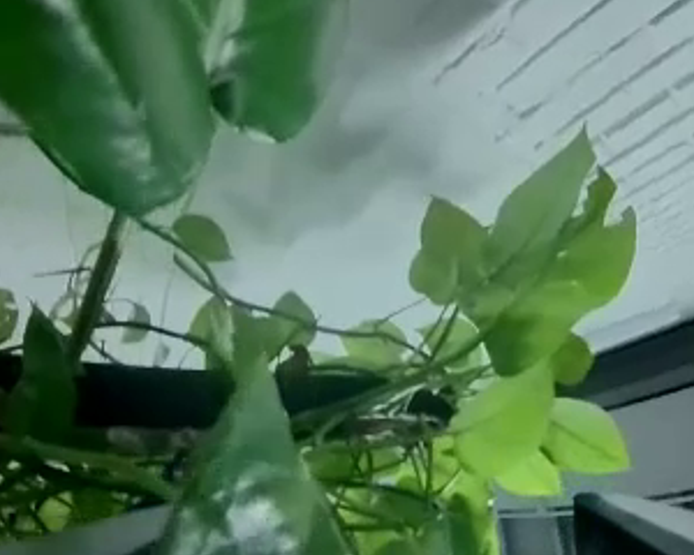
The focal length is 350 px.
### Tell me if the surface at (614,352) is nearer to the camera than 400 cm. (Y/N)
Y

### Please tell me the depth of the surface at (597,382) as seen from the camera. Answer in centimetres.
Maybe 195.0 cm.

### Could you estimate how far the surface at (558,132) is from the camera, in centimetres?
About 44.8 cm.

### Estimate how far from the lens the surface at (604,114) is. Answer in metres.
I'd say 0.408 m.

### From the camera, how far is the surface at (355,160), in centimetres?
Estimated at 49.8 cm.

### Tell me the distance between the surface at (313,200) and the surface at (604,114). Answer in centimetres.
Around 45.9 cm.

